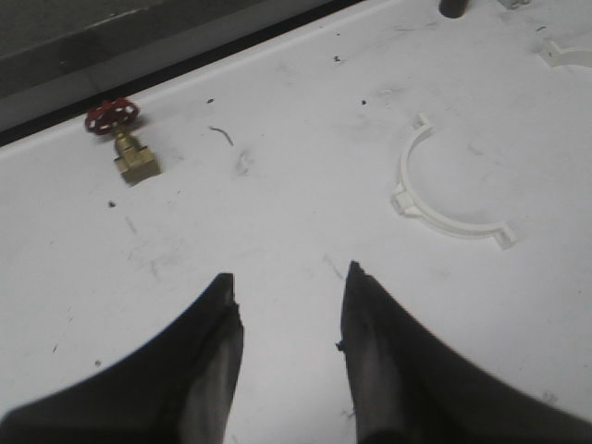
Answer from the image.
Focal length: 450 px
The range from the camera to the spot at (306, 427) is 34.0 centimeters.
The range from the camera to the spot at (192, 419) is 7.4 centimeters.
The range from the camera to the spot at (584, 408) is 34.4 centimeters.
The range from the camera to the spot at (103, 32) is 39.5 centimeters.
The range from the camera to the spot at (106, 400) is 6.4 centimeters.
The range from the camera to the spot at (295, 127) is 45.9 centimeters.
Straight-line distance, the spot at (584, 408) to the spot at (306, 427): 21.0 centimeters.
The straight-line distance between the spot at (192, 419) and the spot at (106, 400) is 1.6 centimeters.
